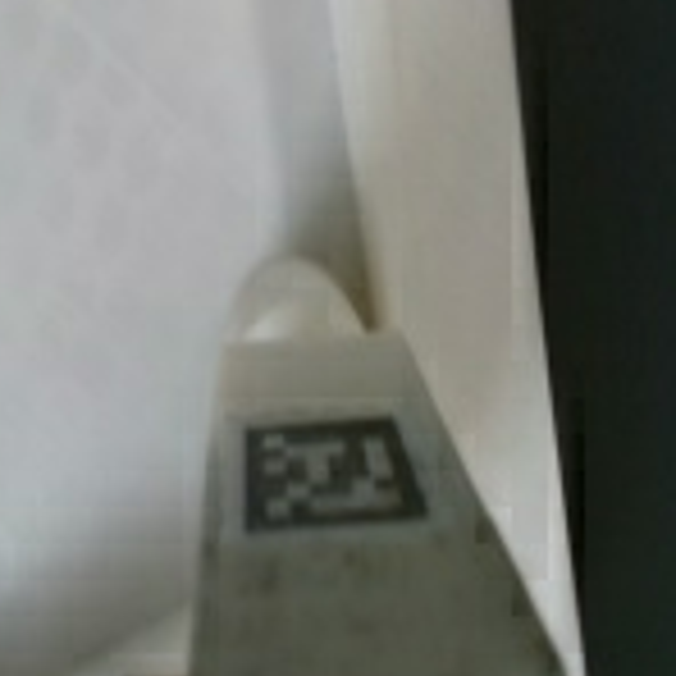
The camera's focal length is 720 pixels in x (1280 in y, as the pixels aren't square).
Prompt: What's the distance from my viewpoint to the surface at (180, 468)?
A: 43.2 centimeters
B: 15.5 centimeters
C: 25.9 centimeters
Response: B

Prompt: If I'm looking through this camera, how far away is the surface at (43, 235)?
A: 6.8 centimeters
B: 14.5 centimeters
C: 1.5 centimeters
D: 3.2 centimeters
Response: B

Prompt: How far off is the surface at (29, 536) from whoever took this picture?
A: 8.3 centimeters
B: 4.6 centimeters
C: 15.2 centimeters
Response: C

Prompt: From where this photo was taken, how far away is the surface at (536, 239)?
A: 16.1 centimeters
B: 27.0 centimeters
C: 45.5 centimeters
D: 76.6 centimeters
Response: A

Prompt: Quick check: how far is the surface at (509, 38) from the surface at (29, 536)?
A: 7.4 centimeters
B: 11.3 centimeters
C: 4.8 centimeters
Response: B

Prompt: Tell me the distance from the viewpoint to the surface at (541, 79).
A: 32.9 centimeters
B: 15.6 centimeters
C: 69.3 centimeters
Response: B

